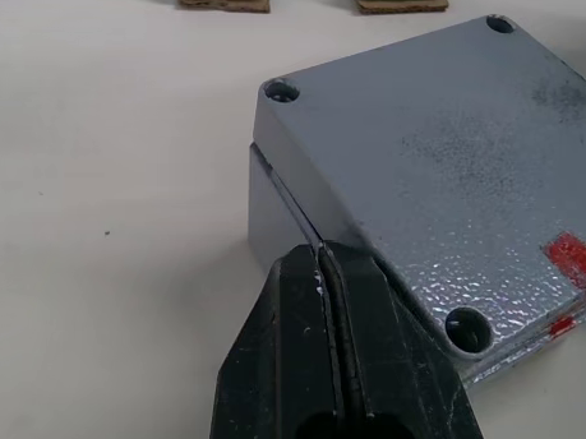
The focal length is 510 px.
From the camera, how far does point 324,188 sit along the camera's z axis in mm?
99

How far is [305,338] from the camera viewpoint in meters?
0.07

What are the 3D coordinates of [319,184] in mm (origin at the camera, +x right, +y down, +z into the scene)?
(5, -7, 100)

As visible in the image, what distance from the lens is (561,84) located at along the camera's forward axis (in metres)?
0.12

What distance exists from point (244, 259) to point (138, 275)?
1.23 inches

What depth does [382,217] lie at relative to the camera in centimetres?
9.4

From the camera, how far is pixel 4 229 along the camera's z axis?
0.486ft

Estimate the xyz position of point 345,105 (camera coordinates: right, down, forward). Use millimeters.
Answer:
(11, -25, 109)

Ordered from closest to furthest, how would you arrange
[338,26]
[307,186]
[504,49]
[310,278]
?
1. [310,278]
2. [307,186]
3. [504,49]
4. [338,26]

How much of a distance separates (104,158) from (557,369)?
0.15 m

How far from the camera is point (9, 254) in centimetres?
14.3

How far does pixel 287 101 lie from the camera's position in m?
0.11

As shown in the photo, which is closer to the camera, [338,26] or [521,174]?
[521,174]

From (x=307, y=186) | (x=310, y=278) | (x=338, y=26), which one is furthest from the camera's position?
(x=338, y=26)

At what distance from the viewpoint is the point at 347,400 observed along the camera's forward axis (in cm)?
6.1

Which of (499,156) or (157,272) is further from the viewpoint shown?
(157,272)

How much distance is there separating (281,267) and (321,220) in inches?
0.75

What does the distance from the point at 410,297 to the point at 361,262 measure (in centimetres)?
1.0

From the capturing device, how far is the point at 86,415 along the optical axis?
4.72 inches

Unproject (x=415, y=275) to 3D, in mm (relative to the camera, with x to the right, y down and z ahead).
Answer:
(21, 10, 88)

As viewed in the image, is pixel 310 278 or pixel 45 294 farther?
pixel 45 294

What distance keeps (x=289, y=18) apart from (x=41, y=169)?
131 millimetres
